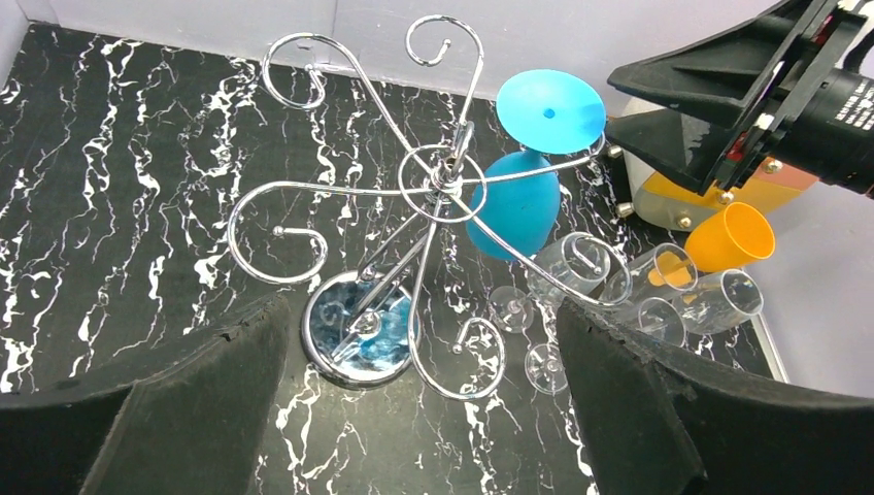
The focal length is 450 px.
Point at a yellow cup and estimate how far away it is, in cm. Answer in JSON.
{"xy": [733, 241], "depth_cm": 56.5}
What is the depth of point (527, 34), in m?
0.698
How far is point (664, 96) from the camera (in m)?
0.260
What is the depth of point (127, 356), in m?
0.461
